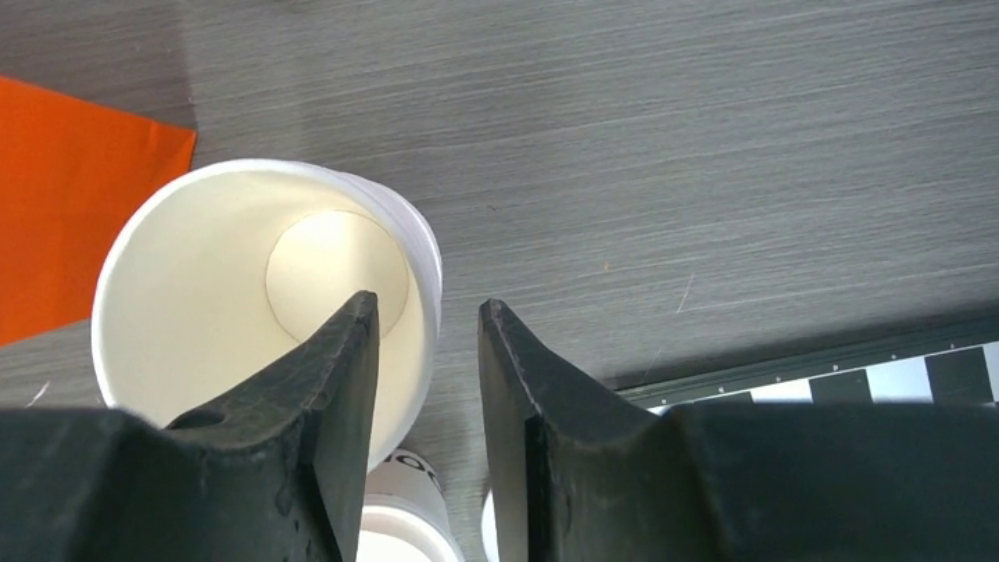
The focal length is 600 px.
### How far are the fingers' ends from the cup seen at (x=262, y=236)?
3.5 inches

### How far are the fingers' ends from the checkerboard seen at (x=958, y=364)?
15.4 inches

